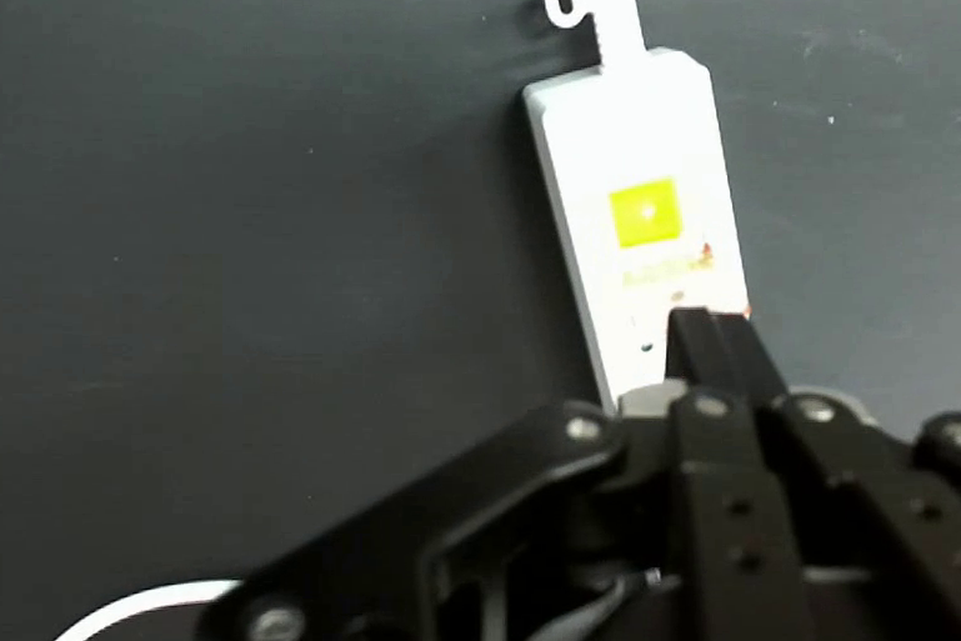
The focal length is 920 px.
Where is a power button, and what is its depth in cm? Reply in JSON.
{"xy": [646, 211], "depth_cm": 27.2}
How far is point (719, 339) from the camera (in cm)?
15.4
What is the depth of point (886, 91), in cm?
31.4
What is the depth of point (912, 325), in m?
0.351
